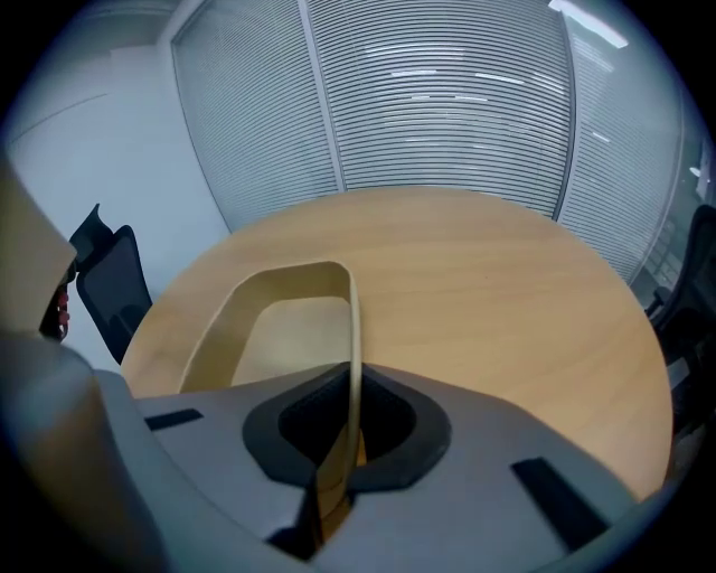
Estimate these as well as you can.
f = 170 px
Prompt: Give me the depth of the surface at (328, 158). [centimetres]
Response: about 69.0 centimeters

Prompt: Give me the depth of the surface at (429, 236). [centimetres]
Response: about 26.5 centimeters

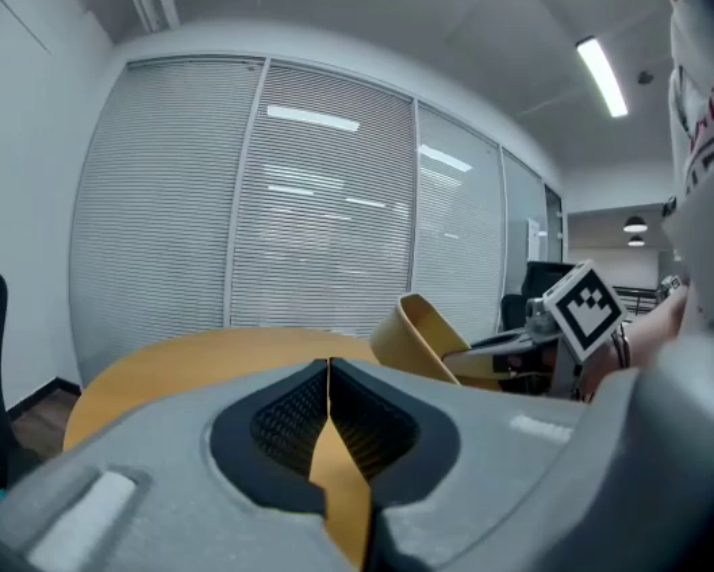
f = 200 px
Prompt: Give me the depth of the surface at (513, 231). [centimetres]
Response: about 176.2 centimeters

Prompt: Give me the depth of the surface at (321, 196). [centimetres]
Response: about 105.4 centimeters

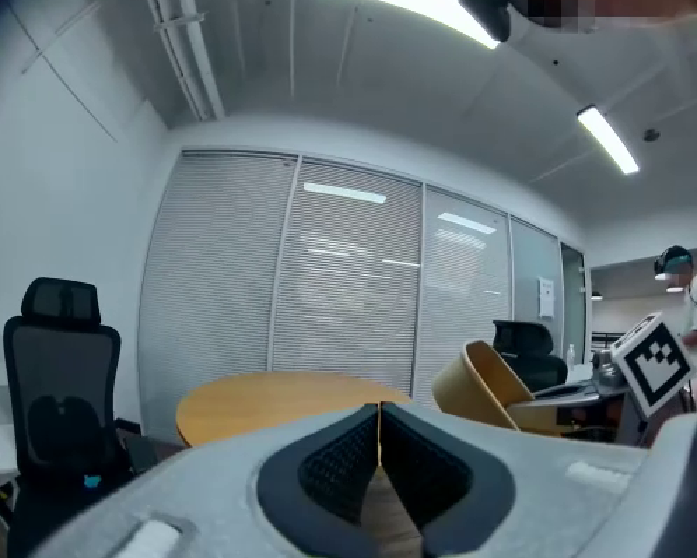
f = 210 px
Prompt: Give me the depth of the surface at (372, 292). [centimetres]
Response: about 159.0 centimeters

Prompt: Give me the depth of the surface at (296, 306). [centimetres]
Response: about 149.7 centimeters

